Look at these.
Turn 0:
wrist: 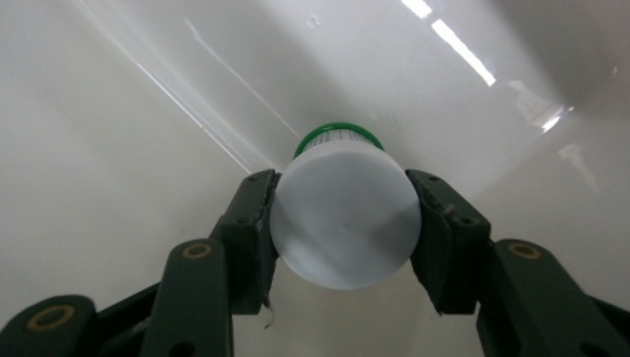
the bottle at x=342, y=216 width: 4.1 cm
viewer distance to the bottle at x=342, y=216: 8.5 cm
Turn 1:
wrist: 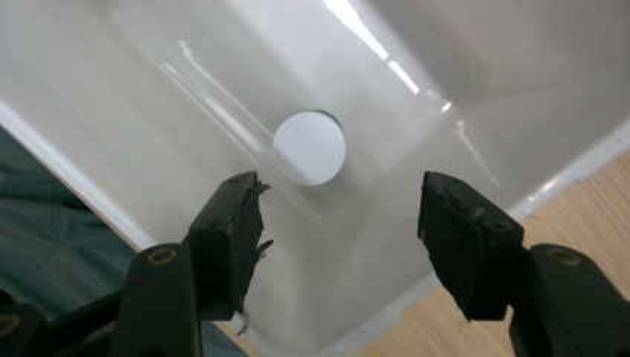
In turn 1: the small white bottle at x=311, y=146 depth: 17.3 cm
